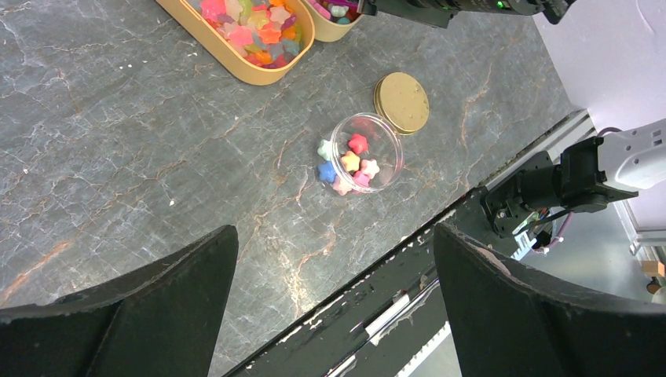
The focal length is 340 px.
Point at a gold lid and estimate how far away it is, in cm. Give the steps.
Position in the image: (400, 97)
Endpoints: (380, 81), (425, 123)
Size in the image = sqrt((425 - 380)**2 + (123 - 81)**2) = 62 px
Actual size ~ 8.3 cm
Distance = focal length * actual size / size in the image = 340 * 8.3 / 62 = 45.5 cm
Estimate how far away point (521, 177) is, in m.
0.523
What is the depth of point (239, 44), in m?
0.331
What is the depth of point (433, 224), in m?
0.450
